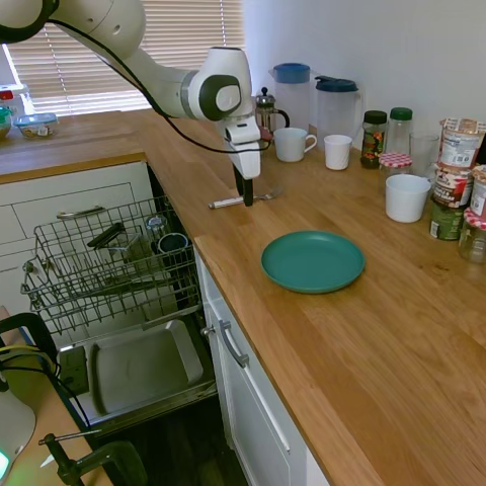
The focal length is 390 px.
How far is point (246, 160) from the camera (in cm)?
82.9
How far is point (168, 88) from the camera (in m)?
0.75
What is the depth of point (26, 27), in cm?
40.6
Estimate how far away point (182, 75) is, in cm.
74.5
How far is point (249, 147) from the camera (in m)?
0.82
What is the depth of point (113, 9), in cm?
52.1
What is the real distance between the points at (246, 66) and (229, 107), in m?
0.11
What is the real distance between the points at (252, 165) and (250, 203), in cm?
13.0
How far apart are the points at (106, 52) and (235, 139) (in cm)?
28.8
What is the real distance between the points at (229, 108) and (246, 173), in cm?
13.9
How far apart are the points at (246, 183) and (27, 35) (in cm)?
52.4
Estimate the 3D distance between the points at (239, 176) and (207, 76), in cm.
29.7
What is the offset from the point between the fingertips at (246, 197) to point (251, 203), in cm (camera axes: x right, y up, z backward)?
1.7, -1.7, 3.6
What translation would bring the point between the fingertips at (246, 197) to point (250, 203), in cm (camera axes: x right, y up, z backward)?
1.5, -1.7, 3.8
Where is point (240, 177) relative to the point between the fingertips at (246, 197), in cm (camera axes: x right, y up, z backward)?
-1.6, 5.2, -0.3
